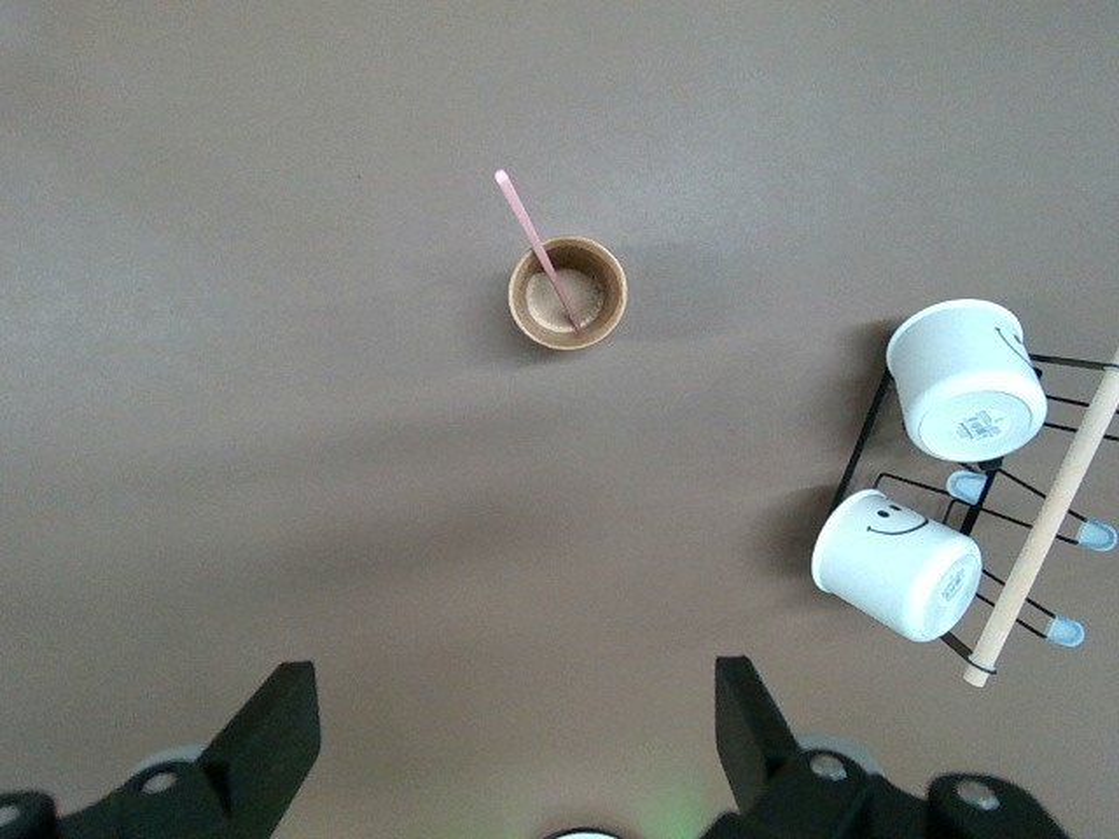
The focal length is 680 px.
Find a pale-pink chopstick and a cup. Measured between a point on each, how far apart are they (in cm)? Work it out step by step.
Pale-pink chopstick: at (549, 271), depth ≈ 51.0 cm
Cup: at (957, 359), depth ≈ 46.1 cm
Offset across the image ≈ 28.9 cm
Depth offset = 51.0 - 46.1 = 4.9 cm
Distance = sqrt(offset across the image^2 + depth offset^2) = sqrt(28.9^2 + 4.9^2) = 29.3 cm
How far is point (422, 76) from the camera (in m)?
0.556
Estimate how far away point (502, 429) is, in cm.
61.2
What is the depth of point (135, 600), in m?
0.645
